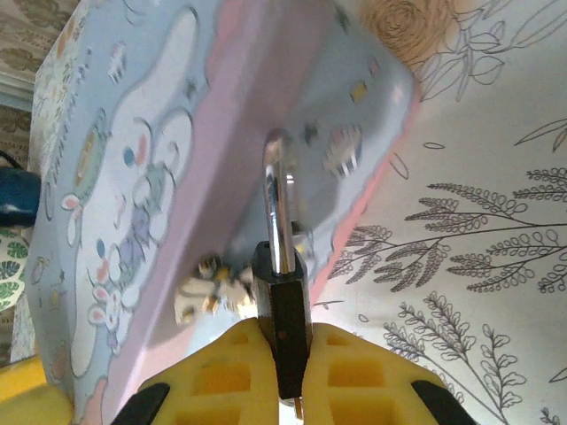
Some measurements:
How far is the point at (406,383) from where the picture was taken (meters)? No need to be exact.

0.06 meters

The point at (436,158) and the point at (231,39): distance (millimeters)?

79 millimeters

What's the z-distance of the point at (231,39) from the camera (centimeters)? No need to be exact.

8 centimeters

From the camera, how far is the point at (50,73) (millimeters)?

514 millimeters

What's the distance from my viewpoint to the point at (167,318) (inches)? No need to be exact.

4 inches

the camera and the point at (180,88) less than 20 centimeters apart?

yes

